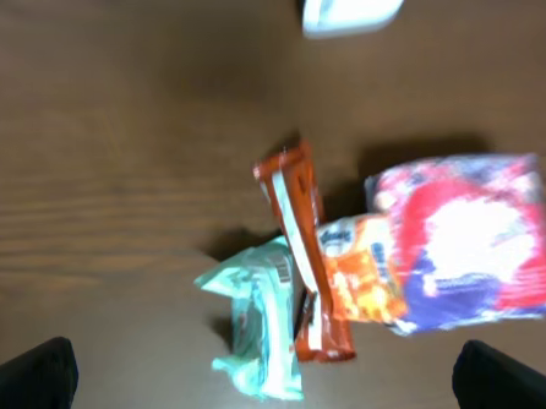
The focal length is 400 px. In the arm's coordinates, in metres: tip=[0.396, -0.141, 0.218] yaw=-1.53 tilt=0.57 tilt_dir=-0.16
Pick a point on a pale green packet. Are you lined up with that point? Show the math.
Pale green packet: pixel (255, 277)
Spot straight below the gripper: (226, 295)
Error right in the image ~ 0.020 m
Error up in the image ~ 0.014 m
Image right, in the arm's axes = (cos(yaw), sin(yaw)) = (cos(-1.53), sin(-1.53)) = (0.041, -0.999)
Image up, in the arm's axes = (-sin(yaw), cos(yaw)) = (0.999, 0.041)
Move = error right * image right + error up * image up = 0.020 * (0.041, -0.999) + 0.014 * (0.999, 0.041) = (0.015, -0.019) m
New position = tip + move = (0.396, -0.141) + (0.015, -0.019) = (0.411, -0.160) m
Length of the move = sqrt(0.015**2 + (-0.019)**2) = 0.024 m
Lined up (within 0.02 m)? 0.024 >= 0.02, so no
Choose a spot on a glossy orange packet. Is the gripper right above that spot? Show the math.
Glossy orange packet: pixel (285, 170)
Spot straight below the gripper: (226, 295)
Error right in the image ~ 0.046 m
Error up in the image ~ 0.096 m
Image right, in the arm's axes = (cos(yaw), sin(yaw)) = (cos(-1.53), sin(-1.53)) = (0.041, -0.999)
Image up, in the arm's axes = (-sin(yaw), cos(yaw)) = (0.999, 0.041)
Move = error right * image right + error up * image up = 0.046 * (0.041, -0.999) + 0.096 * (0.999, 0.041) = (0.098, -0.042) m
New position = tip + move = (0.396, -0.141) + (0.098, -0.042) = (0.494, -0.183) m
Length of the move = sqrt(0.098**2 + (-0.042)**2) = 0.107 m
Lined up (within 0.02 m)? 0.107 >= 0.02, so no
